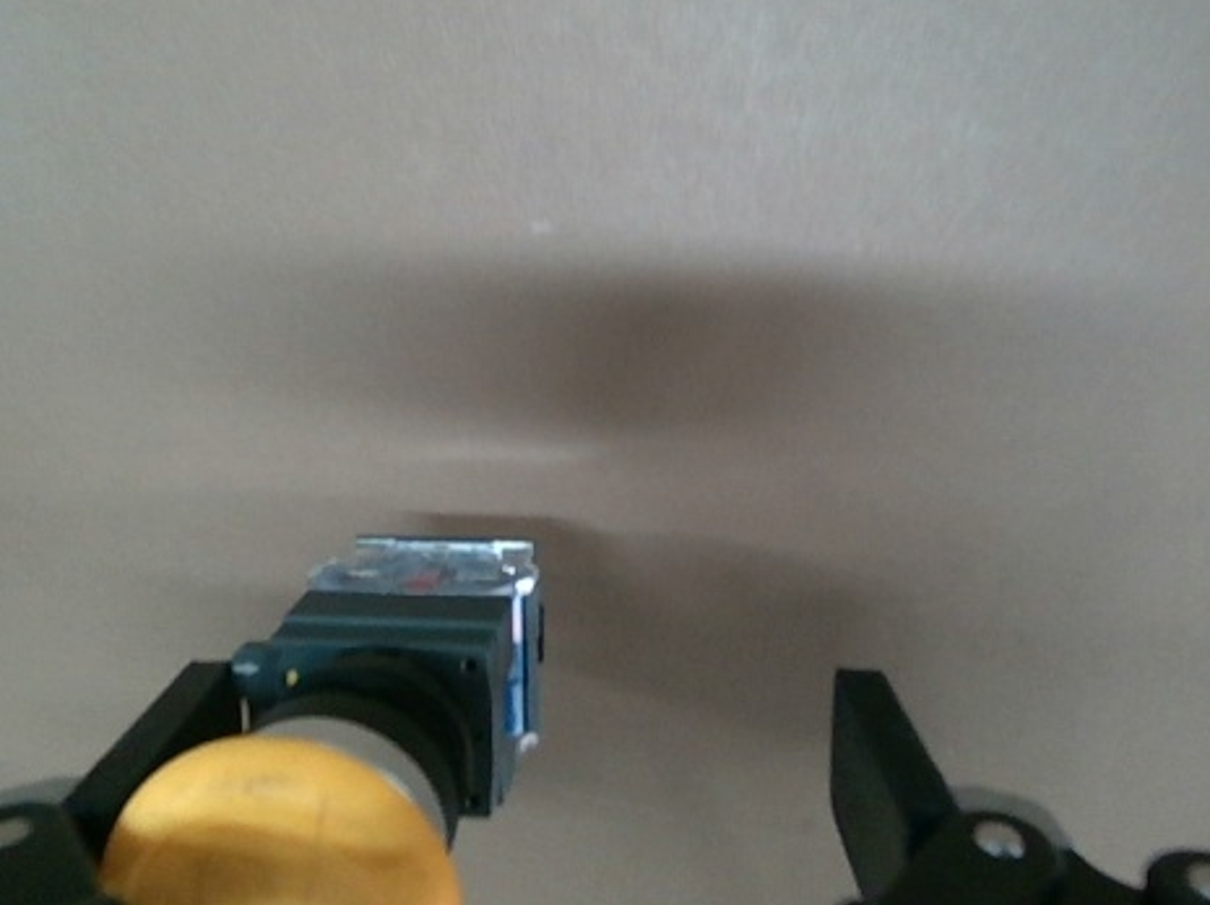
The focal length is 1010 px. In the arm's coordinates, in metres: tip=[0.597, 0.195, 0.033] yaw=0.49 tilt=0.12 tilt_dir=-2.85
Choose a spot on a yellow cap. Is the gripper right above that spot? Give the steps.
Yellow cap: pixel (261, 843)
Going straight down, the gripper lands at: (546, 695)
Offset right in the image ~ -0.019 m
Offset up in the image ~ 0.010 m (measured in the arm's xy plane; from this camera angle, the point appears below the landing spot)
Image right, in the arm's axes = (cos(yaw), sin(yaw)) = (cos(0.49), sin(0.49)) = (0.882, 0.471)
Image up, in the arm's axes = (-sin(yaw), cos(yaw)) = (-0.471, 0.882)
Move = offset right * image right + offset up * image up = -0.019 * (0.882, 0.471) + 0.010 * (-0.471, 0.882) = (-0.021, 0.000) m
Goal = tip + move = (0.597, 0.195) + (-0.021, 0.000) = (0.576, 0.195) m
Distance to move = sqrt((-0.021)**2 + 0.000**2) = 0.021 m
Lined up (within 0.02 m)? 0.021 >= 0.02, so no
